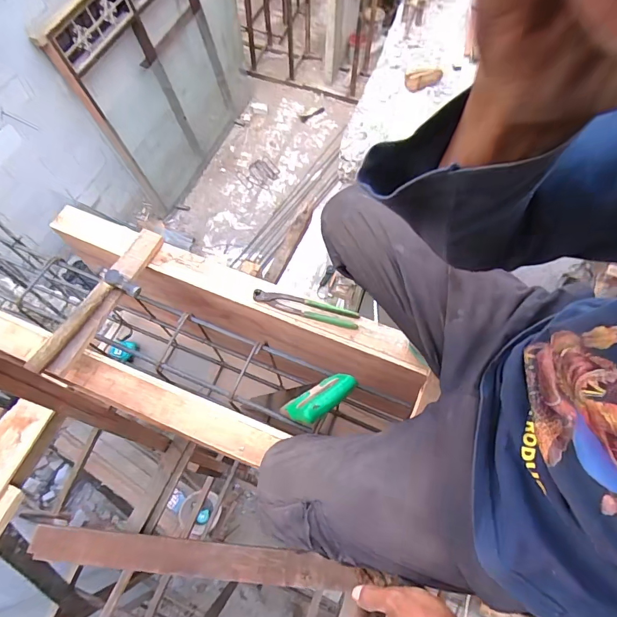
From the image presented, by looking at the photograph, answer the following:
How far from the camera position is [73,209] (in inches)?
36.08

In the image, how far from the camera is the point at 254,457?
0.707 metres

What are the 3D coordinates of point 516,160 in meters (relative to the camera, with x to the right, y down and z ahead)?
(0.095, -0.068, 0.180)

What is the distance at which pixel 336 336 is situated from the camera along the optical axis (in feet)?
2.609

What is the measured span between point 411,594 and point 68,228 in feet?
3.160

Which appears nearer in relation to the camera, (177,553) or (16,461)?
(177,553)

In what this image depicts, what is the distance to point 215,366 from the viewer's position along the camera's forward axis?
3.772ft

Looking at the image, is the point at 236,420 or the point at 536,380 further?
the point at 236,420

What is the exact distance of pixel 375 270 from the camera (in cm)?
55.3

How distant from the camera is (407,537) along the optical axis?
0.448 metres

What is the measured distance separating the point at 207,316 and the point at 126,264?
0.225 meters

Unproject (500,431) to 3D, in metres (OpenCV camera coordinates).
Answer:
(0.197, 0.126, 0.404)

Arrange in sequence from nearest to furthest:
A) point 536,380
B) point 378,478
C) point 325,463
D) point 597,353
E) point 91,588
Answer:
1. point 597,353
2. point 536,380
3. point 378,478
4. point 325,463
5. point 91,588

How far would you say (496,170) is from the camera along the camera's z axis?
0.187 metres

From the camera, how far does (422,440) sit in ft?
1.585

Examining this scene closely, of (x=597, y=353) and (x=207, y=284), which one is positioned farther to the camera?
(x=207, y=284)

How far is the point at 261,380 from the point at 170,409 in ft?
1.409

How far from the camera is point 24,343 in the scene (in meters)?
0.803

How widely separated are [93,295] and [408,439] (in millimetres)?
640

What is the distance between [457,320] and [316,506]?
30.6cm

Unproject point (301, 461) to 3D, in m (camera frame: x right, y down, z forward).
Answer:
(-0.010, 0.219, 0.562)

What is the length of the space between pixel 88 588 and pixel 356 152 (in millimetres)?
2610

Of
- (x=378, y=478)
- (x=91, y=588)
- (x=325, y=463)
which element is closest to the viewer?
(x=378, y=478)
